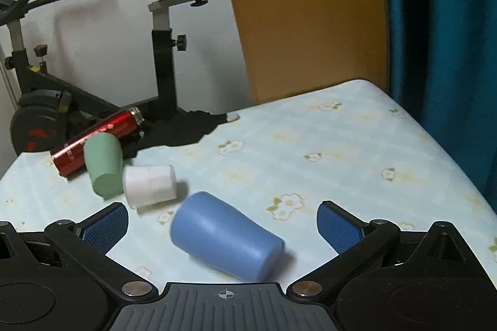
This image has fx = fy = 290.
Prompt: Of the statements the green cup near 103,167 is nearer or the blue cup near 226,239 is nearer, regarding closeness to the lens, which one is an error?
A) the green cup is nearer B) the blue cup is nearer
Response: A) the green cup is nearer

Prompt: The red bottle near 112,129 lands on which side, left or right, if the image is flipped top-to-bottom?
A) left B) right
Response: A) left

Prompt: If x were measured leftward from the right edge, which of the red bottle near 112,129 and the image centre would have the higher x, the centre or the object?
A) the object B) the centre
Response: A) the object

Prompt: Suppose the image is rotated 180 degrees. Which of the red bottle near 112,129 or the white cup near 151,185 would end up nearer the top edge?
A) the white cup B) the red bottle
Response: A) the white cup

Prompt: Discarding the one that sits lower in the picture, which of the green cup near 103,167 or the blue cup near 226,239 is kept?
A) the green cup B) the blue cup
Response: A) the green cup

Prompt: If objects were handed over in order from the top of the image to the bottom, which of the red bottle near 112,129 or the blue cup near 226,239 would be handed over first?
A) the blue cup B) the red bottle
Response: B) the red bottle

